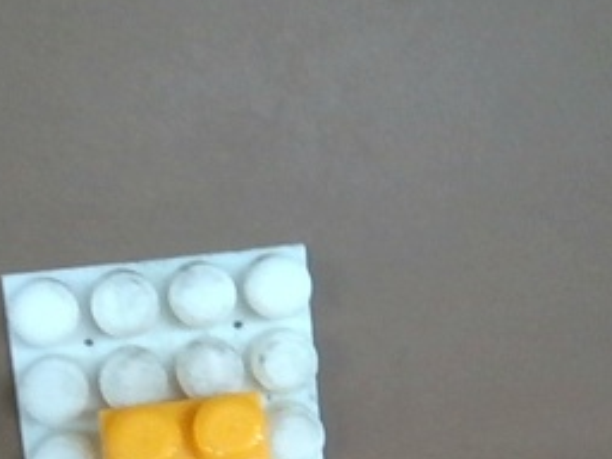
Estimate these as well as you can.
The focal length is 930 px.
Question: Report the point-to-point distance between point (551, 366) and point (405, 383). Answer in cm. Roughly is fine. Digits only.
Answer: 7

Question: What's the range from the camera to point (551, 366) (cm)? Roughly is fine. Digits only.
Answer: 44

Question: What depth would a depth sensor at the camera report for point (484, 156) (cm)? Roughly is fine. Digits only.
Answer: 43

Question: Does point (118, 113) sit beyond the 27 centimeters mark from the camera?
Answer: Yes.

